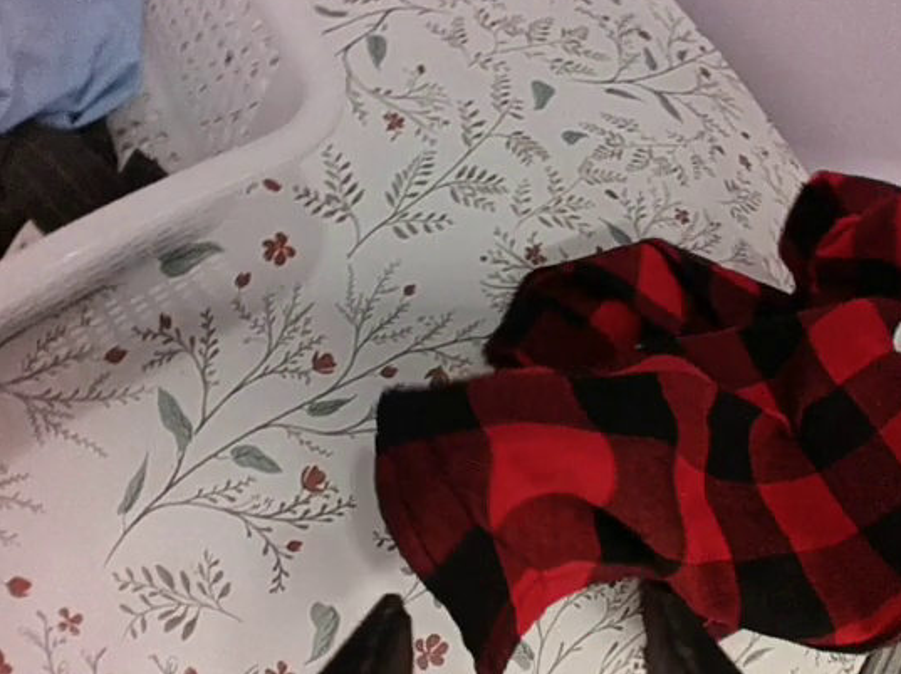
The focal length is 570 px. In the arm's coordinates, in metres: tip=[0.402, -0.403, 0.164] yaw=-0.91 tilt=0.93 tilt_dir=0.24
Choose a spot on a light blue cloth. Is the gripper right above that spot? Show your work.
Light blue cloth: at (57, 86)
Going straight down, the gripper lands at: (354, 571)
Gap right in the picture ≈ -0.171 m
Gap up in the picture ≈ 0.176 m
Picture right, in the arm's axes = (cos(yaw), sin(yaw)) = (cos(-0.91), sin(-0.91)) = (0.614, -0.790)
Picture up, in the arm's axes = (-sin(yaw), cos(yaw)) = (0.790, 0.614)
Move = gap right × picture right + gap up × picture up = -0.171 × (0.614, -0.790) + 0.176 × (0.790, 0.614) = (0.034, 0.243) m
Goal = tip + move = (0.402, -0.403) + (0.034, 0.243) = (0.436, -0.160) m
Distance to move = √(0.034² + 0.243²) = 0.245 m
Lined up (within 0.02 m)? 0.245 ≥ 0.02, so no
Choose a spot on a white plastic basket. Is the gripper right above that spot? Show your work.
White plastic basket: at (240, 99)
Going straight down, the gripper lands at: (354, 571)
Gap right in the picture ≈ -0.082 m
Gap up in the picture ≈ 0.179 m
Picture right, in the arm's axes = (cos(yaw), sin(yaw)) = (cos(-0.91), sin(-0.91)) = (0.614, -0.790)
Picture up, in the arm's axes = (-sin(yaw), cos(yaw)) = (0.790, 0.614)
Move = gap right × picture right + gap up × picture up = -0.082 × (0.614, -0.790) + 0.179 × (0.790, 0.614) = (0.091, 0.175) m
Goal = tip + move = (0.402, -0.403) + (0.091, 0.175) = (0.493, -0.228) m
Distance to move = √(0.091² + 0.175²) = 0.197 m
Lined up (within 0.02 m)? 0.197 ≥ 0.02, so no
